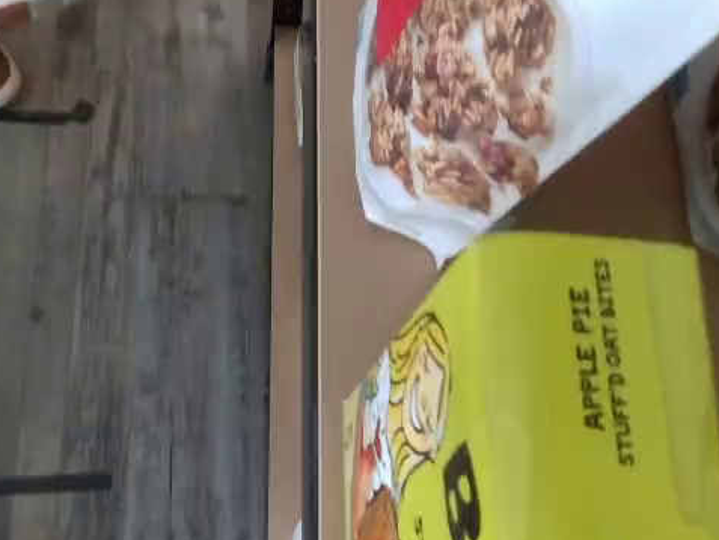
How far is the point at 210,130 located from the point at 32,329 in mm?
335

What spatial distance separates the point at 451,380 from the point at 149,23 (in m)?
1.13

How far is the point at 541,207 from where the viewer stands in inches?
13.94

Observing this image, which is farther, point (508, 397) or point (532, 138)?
point (532, 138)

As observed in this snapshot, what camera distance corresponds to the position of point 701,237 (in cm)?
35.8

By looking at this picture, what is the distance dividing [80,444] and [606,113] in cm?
88.7

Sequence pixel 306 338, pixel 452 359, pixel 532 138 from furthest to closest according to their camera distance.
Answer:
pixel 306 338
pixel 532 138
pixel 452 359

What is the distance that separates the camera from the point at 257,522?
3.260 feet

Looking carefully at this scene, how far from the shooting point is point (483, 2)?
254mm

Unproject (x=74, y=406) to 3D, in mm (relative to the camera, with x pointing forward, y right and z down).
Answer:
(1016, -321, 154)

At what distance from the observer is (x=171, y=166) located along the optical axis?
114.6cm

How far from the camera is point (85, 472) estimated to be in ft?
3.25

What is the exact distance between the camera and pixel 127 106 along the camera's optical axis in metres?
1.17

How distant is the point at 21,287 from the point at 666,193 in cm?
86.8

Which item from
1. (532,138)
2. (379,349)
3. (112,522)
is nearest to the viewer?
(532,138)

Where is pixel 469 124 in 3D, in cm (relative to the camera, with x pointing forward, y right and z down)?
(27.2, 3.3, -4.3)

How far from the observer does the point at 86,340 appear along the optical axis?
104.7 centimetres

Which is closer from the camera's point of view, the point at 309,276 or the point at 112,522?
the point at 309,276

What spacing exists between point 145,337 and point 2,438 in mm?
189

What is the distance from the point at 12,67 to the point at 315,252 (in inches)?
36.63

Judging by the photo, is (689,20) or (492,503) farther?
(689,20)

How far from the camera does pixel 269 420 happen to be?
1.04 metres

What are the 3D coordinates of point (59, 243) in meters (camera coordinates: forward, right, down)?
(1.088, -0.360, -0.032)
